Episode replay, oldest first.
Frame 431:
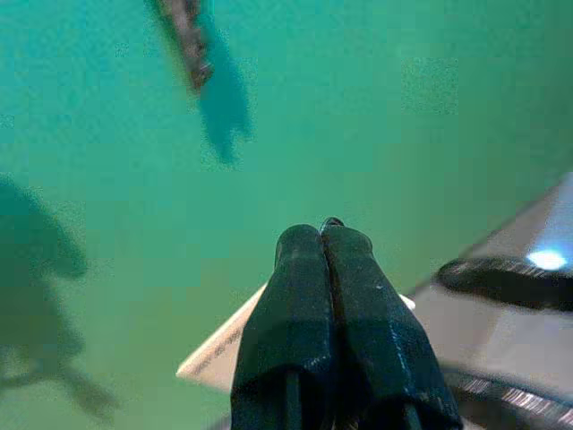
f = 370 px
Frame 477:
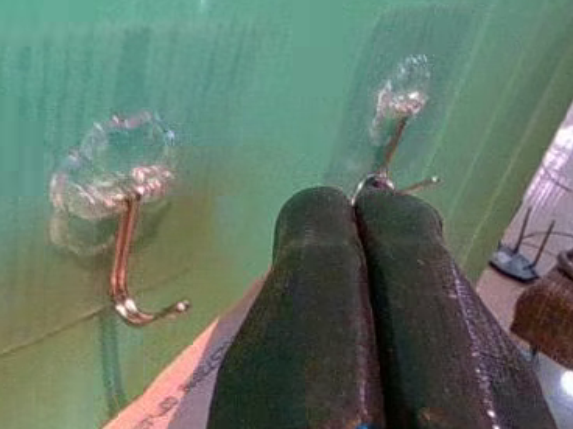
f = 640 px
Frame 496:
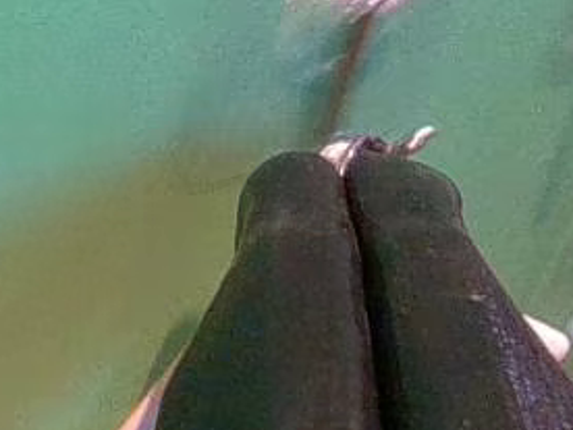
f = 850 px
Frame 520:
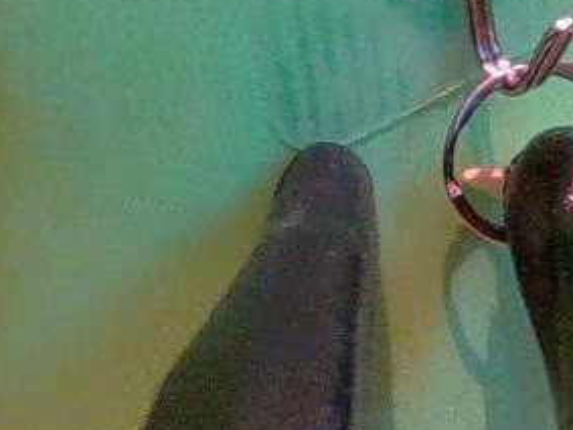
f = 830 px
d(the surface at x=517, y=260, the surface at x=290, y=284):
1.4in
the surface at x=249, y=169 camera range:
4.1in
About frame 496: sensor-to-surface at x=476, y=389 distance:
2.5in
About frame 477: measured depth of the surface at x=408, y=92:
8.4in
